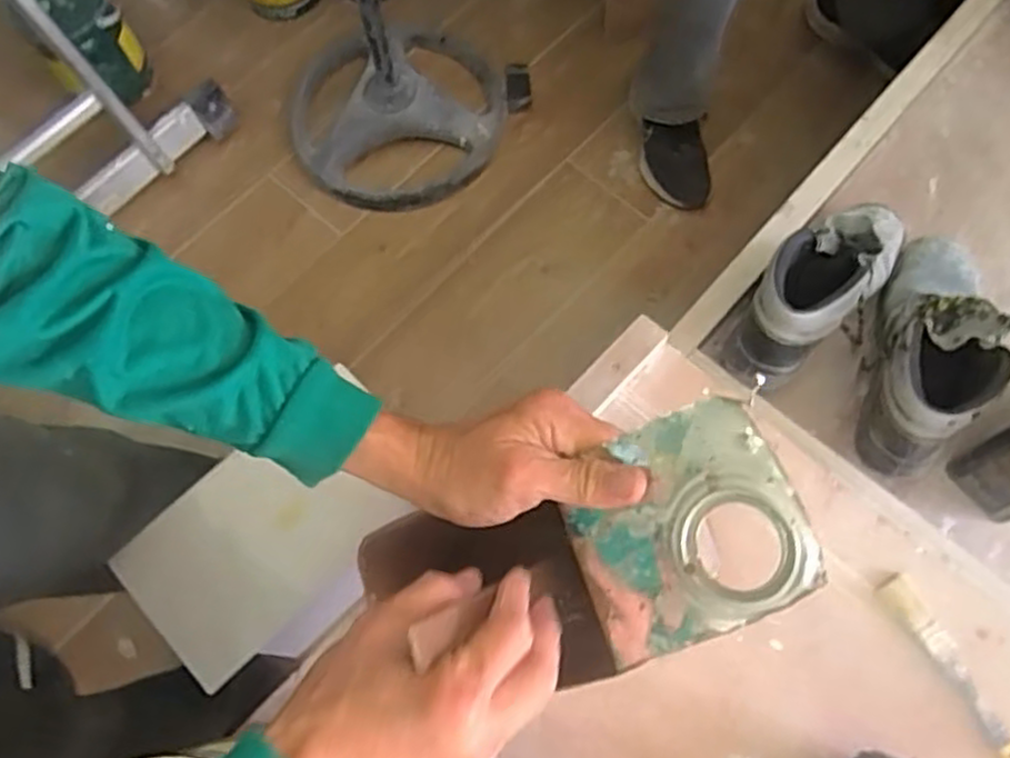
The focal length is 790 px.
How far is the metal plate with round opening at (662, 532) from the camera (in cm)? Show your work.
Opposite edges: (584, 580), (795, 491)
True size ~ 10.7 cm
Apparent size = sqrt((795 - 584)**2 + (580 - 491)**2) = 229 px
Distance = focal length * true size / apparent size = 790 * 10.7 / 229 = 36.9 cm
